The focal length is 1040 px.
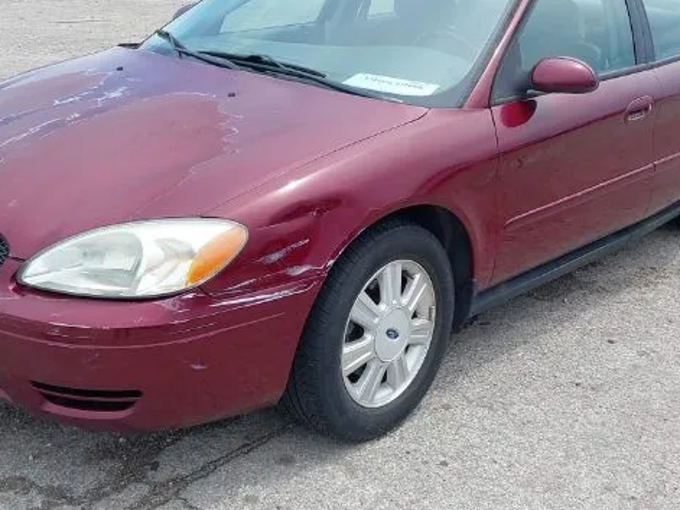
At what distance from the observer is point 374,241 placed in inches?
121

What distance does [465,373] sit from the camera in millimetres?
3849

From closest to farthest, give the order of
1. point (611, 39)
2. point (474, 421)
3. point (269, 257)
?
point (269, 257), point (474, 421), point (611, 39)

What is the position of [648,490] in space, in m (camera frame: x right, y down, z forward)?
(0.92, 0.70, 3.16)

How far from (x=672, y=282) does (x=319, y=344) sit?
243 cm

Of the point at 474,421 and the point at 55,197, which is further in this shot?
the point at 474,421

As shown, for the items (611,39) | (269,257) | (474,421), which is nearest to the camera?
(269,257)

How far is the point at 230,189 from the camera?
9.32 ft

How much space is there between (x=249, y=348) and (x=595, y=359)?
5.55 ft

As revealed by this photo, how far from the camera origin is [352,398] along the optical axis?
3197 millimetres

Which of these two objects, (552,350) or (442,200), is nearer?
(442,200)

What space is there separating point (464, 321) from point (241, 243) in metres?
1.20

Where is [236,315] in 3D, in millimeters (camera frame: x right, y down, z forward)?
(-278, 161, 2776)

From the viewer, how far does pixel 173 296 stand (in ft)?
8.81

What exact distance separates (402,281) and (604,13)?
5.47 ft

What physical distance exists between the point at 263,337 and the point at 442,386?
1085 millimetres

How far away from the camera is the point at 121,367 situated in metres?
2.66

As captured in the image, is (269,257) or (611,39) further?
(611,39)

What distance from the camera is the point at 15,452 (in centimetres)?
314

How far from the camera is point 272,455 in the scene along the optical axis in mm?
3214

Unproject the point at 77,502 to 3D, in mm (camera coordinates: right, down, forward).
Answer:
(-737, 691, 2919)

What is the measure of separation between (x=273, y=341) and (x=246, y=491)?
1.55ft

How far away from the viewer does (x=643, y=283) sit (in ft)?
15.8
